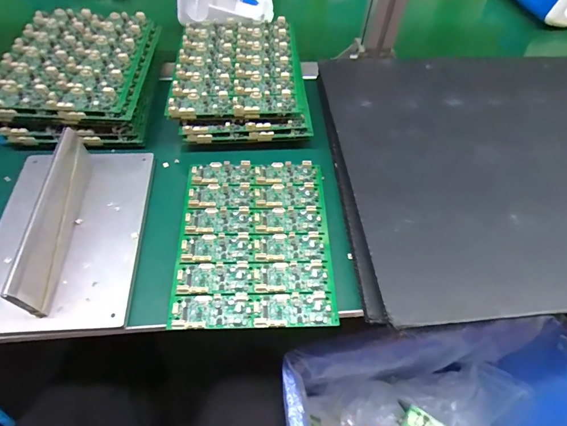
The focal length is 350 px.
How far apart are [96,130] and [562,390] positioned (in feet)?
2.31

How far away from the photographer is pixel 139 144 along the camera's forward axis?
1.416 ft

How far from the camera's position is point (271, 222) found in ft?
1.22

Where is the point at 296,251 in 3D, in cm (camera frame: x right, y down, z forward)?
(1.3, 3.9, 35.4)

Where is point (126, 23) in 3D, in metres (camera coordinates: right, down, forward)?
(-0.204, -0.246, 0.453)

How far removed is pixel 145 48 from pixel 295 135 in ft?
0.73

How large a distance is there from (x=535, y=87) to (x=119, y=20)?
1.788ft

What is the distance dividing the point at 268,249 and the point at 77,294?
18.1 cm

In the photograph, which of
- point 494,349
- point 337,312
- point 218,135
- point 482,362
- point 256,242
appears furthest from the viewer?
point 482,362

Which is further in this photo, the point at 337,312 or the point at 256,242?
the point at 256,242

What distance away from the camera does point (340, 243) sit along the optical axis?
1.193 feet

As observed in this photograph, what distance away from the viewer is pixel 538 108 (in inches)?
17.20

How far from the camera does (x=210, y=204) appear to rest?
0.38 meters

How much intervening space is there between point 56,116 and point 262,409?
0.43 m

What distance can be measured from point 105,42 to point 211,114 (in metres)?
0.18

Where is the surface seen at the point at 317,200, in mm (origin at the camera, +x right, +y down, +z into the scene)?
(38, -14, 388)

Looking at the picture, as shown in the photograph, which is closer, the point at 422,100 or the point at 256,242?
the point at 256,242

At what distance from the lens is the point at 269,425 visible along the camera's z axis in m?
0.44

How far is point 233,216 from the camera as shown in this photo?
374 mm

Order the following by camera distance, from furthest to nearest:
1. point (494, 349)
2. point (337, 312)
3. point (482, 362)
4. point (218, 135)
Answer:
point (482, 362) > point (494, 349) > point (218, 135) > point (337, 312)

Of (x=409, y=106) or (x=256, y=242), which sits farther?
(x=409, y=106)

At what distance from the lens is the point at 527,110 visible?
43.6cm

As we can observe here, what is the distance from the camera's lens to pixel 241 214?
1.232 feet
